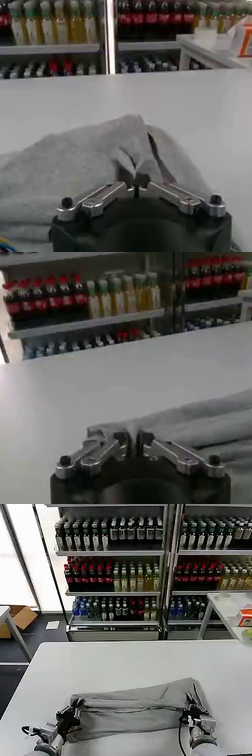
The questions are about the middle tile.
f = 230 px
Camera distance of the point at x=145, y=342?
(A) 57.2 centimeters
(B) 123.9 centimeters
A
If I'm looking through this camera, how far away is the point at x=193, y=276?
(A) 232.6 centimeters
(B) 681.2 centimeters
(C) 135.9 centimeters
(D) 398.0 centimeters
C
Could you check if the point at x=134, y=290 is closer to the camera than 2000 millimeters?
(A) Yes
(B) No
A
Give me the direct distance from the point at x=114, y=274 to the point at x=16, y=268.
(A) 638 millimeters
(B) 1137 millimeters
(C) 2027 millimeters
A
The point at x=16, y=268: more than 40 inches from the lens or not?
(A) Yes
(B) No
A
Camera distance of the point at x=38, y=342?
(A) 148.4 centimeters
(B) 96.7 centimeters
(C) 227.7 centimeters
A
